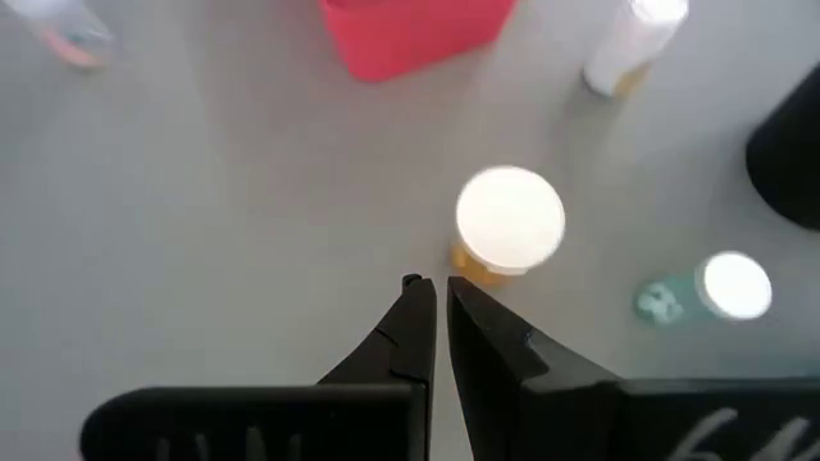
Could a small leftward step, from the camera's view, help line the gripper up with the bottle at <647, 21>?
No

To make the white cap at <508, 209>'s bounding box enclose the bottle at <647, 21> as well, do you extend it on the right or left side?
Right

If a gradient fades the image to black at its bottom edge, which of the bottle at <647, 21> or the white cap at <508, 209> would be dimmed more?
The white cap

